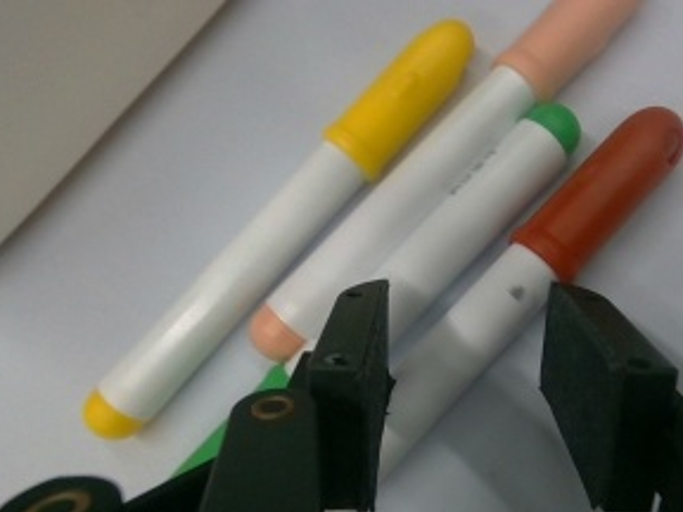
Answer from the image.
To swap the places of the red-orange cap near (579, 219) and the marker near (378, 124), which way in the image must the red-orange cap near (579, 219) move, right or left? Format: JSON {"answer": "left"}
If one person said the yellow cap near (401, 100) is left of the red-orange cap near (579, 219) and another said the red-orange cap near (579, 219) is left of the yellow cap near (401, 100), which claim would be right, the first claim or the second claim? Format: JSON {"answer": "the first claim"}
